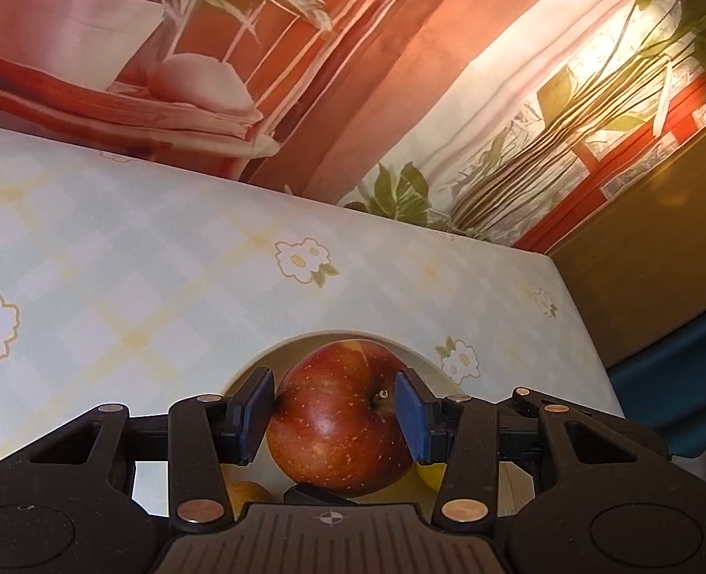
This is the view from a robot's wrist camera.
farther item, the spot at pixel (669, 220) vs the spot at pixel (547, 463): spot at pixel (669, 220)
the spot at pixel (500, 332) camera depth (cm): 38
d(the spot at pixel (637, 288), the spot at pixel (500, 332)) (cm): 46
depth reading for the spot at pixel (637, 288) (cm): 66
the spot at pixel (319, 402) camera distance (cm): 14
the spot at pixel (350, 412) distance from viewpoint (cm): 14
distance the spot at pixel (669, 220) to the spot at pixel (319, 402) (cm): 69
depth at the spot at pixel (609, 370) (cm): 80
